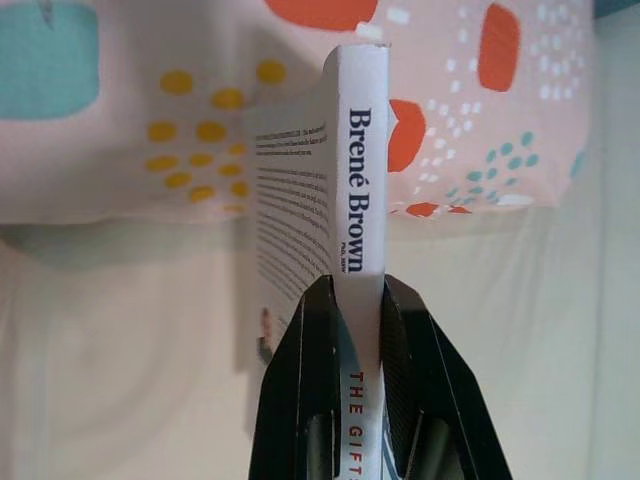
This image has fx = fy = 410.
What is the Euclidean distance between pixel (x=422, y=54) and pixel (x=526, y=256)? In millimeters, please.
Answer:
Approx. 386 mm.
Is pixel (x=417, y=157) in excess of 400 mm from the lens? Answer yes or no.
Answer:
No.
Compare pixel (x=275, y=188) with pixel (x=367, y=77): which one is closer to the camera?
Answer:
Pixel (x=367, y=77).
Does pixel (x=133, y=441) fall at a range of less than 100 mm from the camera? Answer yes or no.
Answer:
No.
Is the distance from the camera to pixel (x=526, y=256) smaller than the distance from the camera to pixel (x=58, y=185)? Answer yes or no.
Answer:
No.
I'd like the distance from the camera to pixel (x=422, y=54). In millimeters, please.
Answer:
Approx. 241 mm.
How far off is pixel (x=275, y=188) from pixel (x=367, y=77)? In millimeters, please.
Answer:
Approx. 91 mm.
